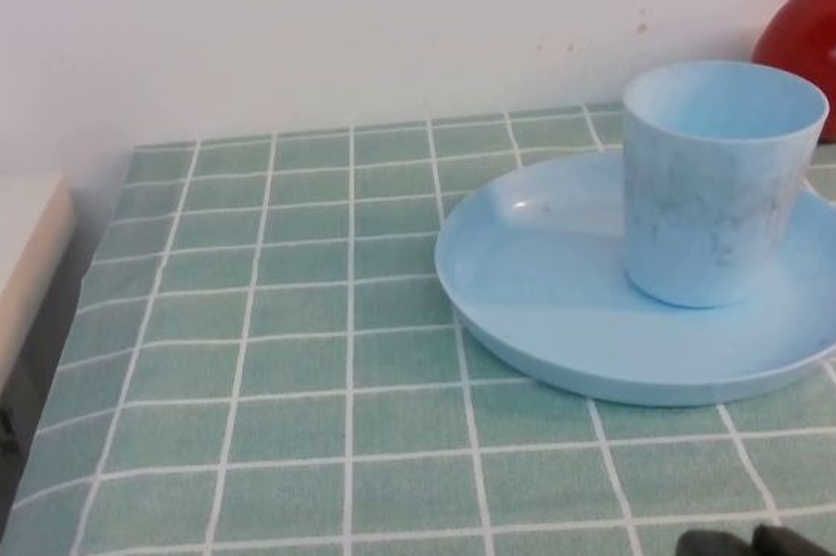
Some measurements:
<question>Give me the longest visible dimension of the cup. (Unit: inches)</question>
<answer>3.5 inches</answer>
<question>Give me the range from the camera to the apple. (Unit: inches)</question>
<answer>15.6 inches</answer>
